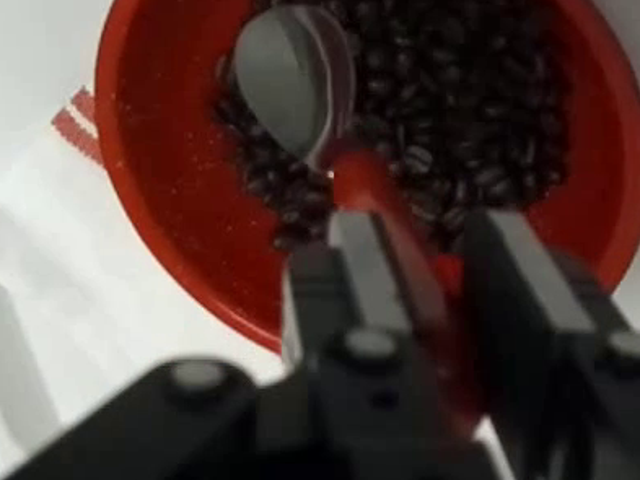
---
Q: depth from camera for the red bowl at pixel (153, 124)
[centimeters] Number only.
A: 38
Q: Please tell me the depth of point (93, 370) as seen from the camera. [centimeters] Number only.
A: 50
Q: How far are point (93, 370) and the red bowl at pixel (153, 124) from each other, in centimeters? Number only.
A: 16
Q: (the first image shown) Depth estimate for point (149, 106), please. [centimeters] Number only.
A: 37
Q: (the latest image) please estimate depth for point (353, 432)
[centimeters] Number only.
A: 11
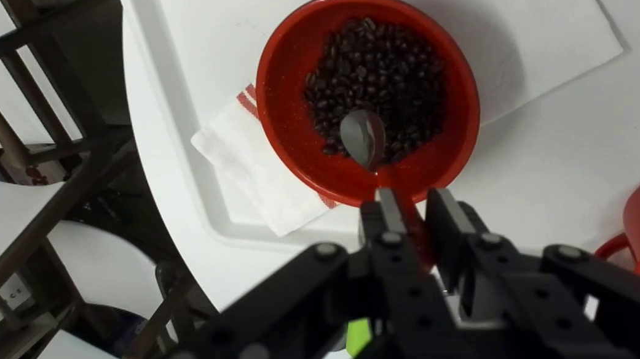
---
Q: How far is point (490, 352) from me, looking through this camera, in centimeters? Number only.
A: 9
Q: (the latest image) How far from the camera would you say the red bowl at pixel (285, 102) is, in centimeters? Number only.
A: 36
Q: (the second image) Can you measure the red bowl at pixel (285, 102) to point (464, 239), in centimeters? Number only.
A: 25
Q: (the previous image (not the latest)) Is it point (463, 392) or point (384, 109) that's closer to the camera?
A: point (463, 392)
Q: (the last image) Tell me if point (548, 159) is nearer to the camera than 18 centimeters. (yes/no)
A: No.
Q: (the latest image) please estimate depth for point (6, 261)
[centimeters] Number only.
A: 92
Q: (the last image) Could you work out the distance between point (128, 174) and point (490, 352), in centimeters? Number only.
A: 184
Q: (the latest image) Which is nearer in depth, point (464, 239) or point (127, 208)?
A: point (464, 239)
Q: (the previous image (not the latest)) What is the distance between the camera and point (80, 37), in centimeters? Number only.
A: 42
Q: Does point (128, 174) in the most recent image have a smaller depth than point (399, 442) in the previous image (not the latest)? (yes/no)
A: No.
